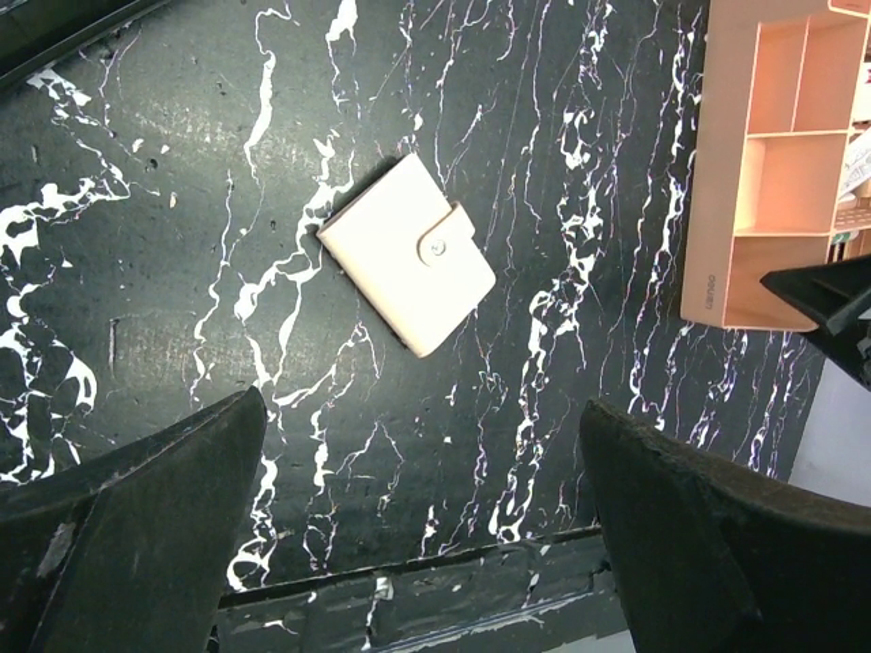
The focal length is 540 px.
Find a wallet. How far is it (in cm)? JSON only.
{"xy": [400, 238], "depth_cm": 31.4}
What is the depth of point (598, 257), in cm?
42.9
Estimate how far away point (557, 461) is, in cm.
46.0
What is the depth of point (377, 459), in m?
0.36
